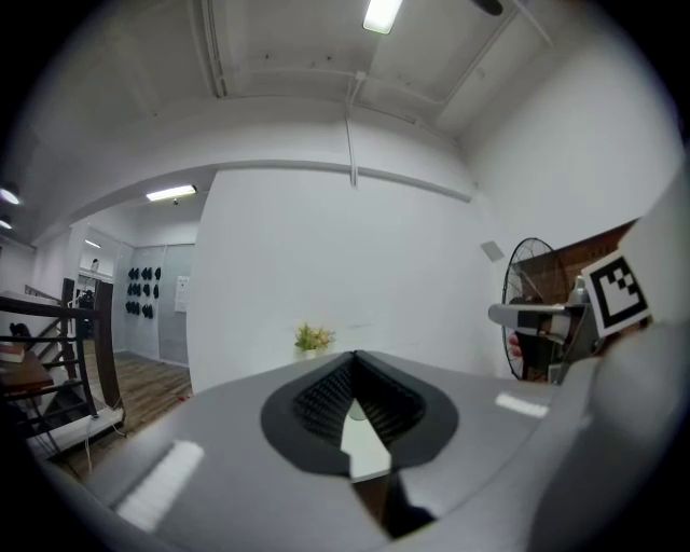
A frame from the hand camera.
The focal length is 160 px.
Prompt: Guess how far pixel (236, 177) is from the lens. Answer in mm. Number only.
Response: 880

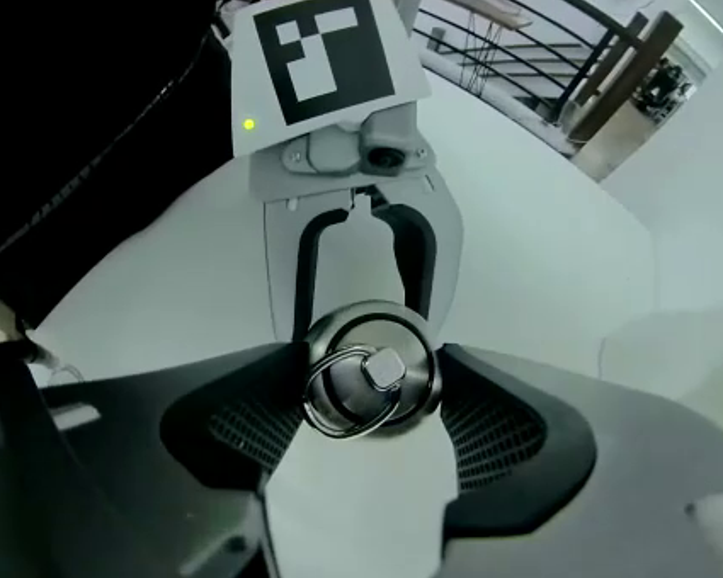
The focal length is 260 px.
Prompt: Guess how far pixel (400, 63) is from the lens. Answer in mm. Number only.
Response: 74

